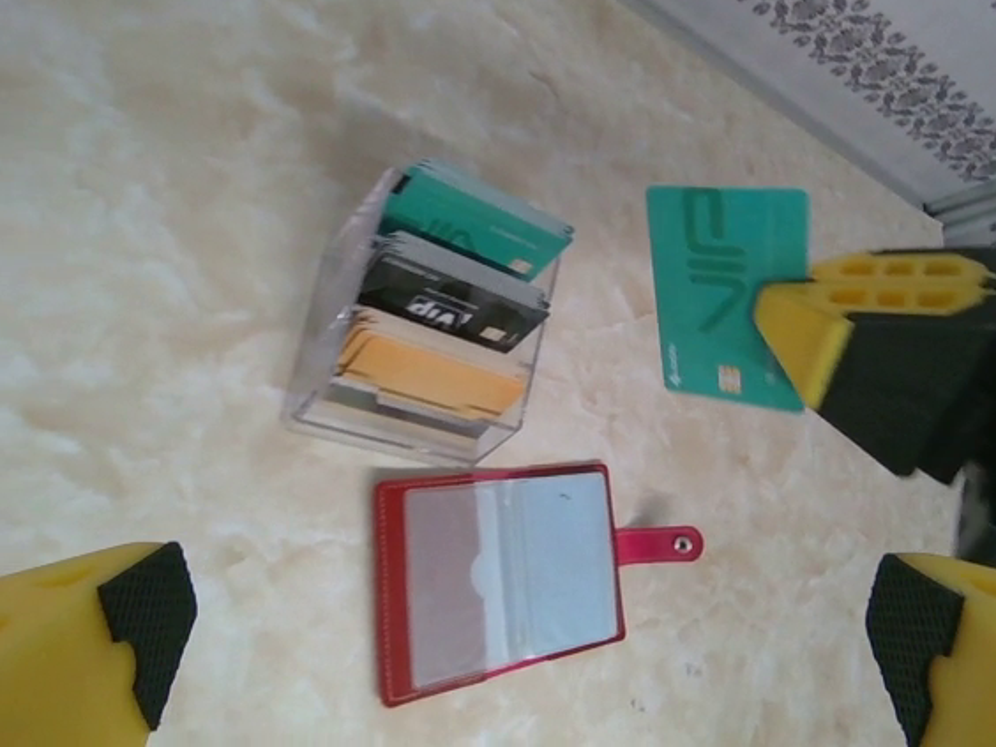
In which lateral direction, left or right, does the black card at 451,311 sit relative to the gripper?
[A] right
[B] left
B
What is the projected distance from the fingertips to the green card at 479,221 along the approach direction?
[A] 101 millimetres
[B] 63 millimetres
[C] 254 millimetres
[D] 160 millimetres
C
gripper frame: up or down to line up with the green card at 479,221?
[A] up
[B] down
B
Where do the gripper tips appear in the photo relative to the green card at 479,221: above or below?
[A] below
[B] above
A
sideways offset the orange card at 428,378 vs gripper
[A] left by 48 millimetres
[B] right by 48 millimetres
A
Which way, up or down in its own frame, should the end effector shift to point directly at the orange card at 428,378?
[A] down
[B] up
A
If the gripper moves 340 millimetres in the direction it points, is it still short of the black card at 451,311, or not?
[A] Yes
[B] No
B
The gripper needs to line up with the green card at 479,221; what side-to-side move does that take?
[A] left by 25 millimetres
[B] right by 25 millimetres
A
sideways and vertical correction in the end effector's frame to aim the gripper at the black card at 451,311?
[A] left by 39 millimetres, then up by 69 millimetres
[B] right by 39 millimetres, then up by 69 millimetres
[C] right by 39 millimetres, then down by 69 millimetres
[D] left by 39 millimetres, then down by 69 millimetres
D
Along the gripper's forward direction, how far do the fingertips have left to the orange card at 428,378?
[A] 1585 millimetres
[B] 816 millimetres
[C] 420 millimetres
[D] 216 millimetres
D
